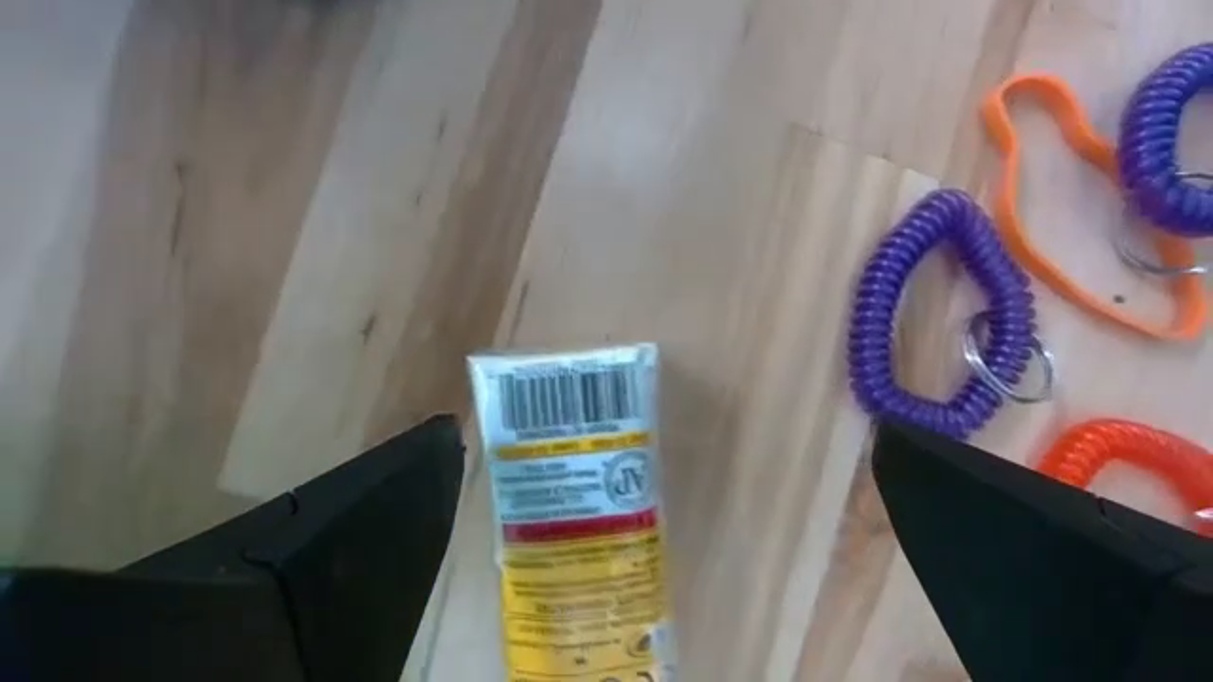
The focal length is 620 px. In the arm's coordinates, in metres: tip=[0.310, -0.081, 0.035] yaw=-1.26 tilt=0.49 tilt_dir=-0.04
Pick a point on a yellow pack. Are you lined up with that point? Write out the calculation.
Yellow pack: pixel (565, 404)
Going straight down, the gripper lands at: (657, 450)
Offset right in the image ≈ -0.018 m
Offset up in the image ≈ 0.009 m
Image right, in the arm's axes = (cos(yaw), sin(yaw)) = (cos(-1.26), sin(-1.26)) = (0.306, -0.952)
Image up, in the arm's axes = (-sin(yaw), cos(yaw)) = (0.952, 0.306)
Move = offset right × image right + offset up × image up = -0.018 × (0.306, -0.952) + 0.009 × (0.952, 0.306) = (0.003, 0.020) m
Target = tip + move = (0.310, -0.081) + (0.003, 0.020) = (0.313, -0.061) m
Distance to move = √(0.003² + 0.020²) = 0.02022 m
Lined up (within 0.02 m)? 0.02022 ≥ 0.02, so no
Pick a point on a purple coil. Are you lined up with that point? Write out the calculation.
Purple coil: pixel (1168, 199)
Going straight down, the gripper lands at: (657, 450)
Offset right in the image ≈ 0.114 m
Offset up in the image ≈ 0.053 m
Image right, in the arm's axes = (cos(yaw), sin(yaw)) = (cos(-1.26), sin(-1.26)) = (0.306, -0.952)
Image up, in the arm's axes = (-sin(yaw), cos(yaw)) = (0.952, 0.306)
Move = offset right × image right + offset up × image up = 0.114 × (0.306, -0.952) + 0.053 × (0.952, 0.306) = (0.085, -0.092) m
Target = tip + move = (0.310, -0.081) + (0.085, -0.092) = (0.395, -0.173) m
Distance to move = √(0.085² + (-0.092)²) = 0.125 m
Lined up (within 0.02 m)? 0.125 ≥ 0.02, so no
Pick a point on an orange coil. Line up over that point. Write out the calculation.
Orange coil: pixel (1102, 442)
Going straight down, the gripper lands at: (657, 450)
Offset right in the image ≈ 0.110 m
Offset up in the image ≈ -0.001 m
Image right, in the arm's axes = (cos(yaw), sin(yaw)) = (cos(-1.26), sin(-1.26)) = (0.306, -0.952)
Image up, in the arm's axes = (-sin(yaw), cos(yaw)) = (0.952, 0.306)
Move = offset right × image right + offset up × image up = 0.110 × (0.306, -0.952) + (-0.001) × (0.952, 0.306) = (0.033, -0.105) m
Target = tip + move = (0.310, -0.081) + (0.033, -0.105) = (0.343, -0.186) m
Distance to move = √(0.033² + (-0.105)²) = 0.110 m
Lined up already (within 0.02 m)? 0.110 ≥ 0.02, so no
